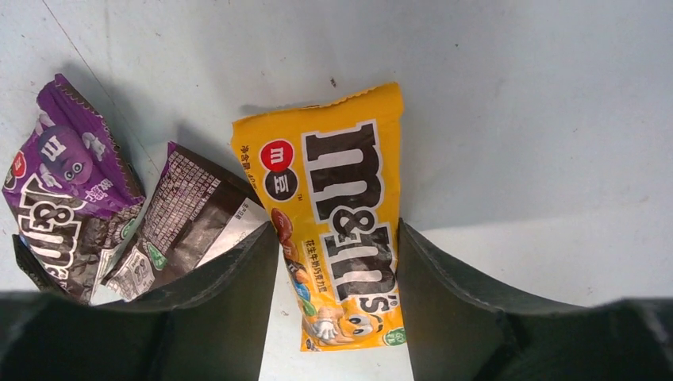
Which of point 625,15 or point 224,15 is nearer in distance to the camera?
point 625,15

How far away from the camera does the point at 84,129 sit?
5.31 inches

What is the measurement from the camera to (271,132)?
0.125 meters

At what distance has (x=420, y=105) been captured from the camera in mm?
126

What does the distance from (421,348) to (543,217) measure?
78mm

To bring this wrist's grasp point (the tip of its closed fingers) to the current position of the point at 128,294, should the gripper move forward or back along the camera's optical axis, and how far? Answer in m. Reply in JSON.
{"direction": "forward", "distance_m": 0.036}

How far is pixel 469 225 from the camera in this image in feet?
0.483

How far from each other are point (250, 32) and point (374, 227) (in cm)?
8.5

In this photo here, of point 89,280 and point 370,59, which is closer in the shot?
point 370,59

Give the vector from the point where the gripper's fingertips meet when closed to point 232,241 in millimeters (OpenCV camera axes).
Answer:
(-47, 6, 5)

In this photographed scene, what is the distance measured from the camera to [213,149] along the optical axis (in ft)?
0.499

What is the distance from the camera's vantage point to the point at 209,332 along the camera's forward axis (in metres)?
0.068

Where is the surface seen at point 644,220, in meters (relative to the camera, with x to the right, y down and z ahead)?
(0.118, 0.011, 0.131)

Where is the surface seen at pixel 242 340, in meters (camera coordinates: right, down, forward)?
(-0.026, 0.040, 0.092)

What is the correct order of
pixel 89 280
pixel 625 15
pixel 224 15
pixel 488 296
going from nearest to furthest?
pixel 488 296 → pixel 625 15 → pixel 224 15 → pixel 89 280

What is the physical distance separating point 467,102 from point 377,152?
37 millimetres

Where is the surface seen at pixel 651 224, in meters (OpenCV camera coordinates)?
(0.122, 0.013, 0.132)

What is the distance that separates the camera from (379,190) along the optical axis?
0.409 feet

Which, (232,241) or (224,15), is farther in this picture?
(232,241)

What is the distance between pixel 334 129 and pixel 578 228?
108 mm

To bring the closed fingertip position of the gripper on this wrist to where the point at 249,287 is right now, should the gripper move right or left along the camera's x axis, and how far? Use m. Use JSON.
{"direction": "left", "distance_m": 0.024}

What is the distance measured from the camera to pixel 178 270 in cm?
16.4

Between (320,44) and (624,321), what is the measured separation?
0.376ft

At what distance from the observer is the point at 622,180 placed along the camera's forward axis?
12.5 centimetres

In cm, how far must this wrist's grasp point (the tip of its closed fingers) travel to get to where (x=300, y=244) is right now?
2.0

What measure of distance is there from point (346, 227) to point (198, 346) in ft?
0.248

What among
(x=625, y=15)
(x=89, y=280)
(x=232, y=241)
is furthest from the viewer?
(x=89, y=280)
